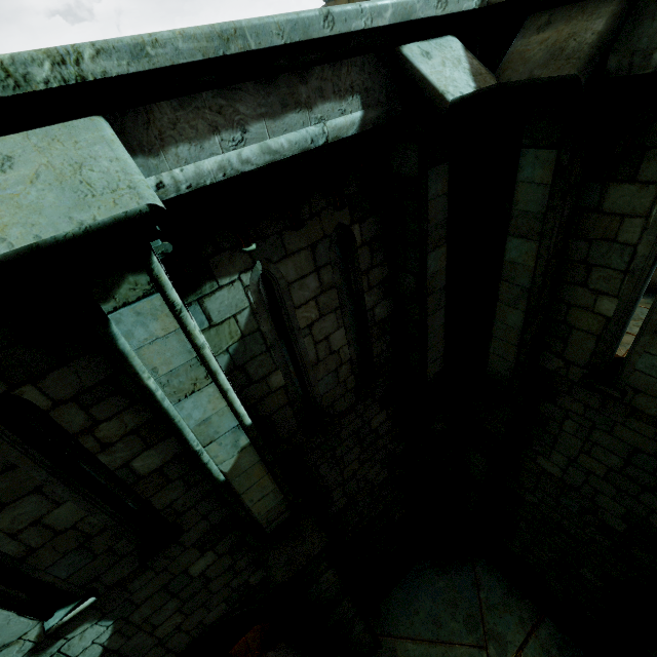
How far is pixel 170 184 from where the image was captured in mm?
2219

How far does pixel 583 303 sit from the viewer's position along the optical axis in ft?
13.1

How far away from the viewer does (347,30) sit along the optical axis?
238 centimetres

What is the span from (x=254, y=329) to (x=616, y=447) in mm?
5181

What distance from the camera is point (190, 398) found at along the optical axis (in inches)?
108

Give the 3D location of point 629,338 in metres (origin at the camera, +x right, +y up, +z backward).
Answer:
(5.10, -0.17, -5.56)

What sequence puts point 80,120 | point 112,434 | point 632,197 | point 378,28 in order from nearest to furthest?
point 80,120 → point 378,28 → point 112,434 → point 632,197

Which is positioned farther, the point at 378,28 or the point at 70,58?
the point at 378,28

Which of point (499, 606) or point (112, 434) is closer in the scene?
point (112, 434)

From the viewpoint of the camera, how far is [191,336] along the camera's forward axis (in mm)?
2490

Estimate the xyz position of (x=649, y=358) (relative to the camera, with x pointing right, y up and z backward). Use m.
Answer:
(3.65, -0.34, -3.74)

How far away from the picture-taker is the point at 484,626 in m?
7.21

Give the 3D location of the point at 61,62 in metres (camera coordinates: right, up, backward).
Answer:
(-1.33, 1.32, -1.63)

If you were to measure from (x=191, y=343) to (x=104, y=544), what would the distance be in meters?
2.59

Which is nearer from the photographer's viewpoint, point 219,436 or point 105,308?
point 105,308

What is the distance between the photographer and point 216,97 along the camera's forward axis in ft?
7.23

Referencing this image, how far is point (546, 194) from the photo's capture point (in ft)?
10.9

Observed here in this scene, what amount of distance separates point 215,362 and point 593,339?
14.7 feet

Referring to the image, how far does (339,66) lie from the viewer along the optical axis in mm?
2611

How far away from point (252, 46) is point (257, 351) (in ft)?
8.28

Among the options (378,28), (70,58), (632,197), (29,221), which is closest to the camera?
(29,221)

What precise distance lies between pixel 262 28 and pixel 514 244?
3.28 m

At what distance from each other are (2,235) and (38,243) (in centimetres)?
15
